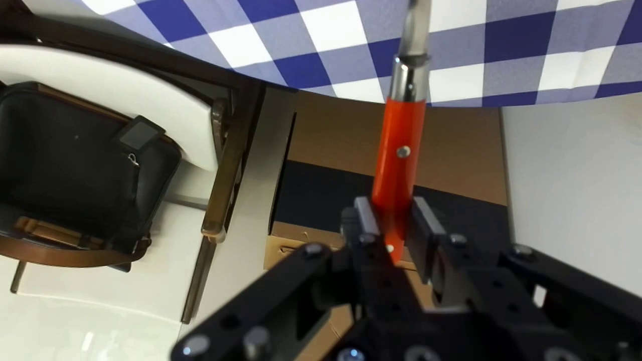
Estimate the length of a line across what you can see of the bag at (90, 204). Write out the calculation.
Actual size ≈ 35.3 cm
Edge pixels: (90, 103), (90, 266)
Size in the image = 266 − 103 = 163 px
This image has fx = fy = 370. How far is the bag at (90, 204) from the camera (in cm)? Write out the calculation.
Distance = focal length × actual size ÷ size in the image = 370 × 35.3 ÷ 163 = 80.1 cm
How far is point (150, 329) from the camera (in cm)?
100.7
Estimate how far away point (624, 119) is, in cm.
61.5
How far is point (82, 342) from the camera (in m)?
0.994
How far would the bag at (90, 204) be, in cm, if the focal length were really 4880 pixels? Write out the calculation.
Distance = focal length × actual size ÷ size in the image = 4880 × 35.3 ÷ 163 = 1056.8 cm
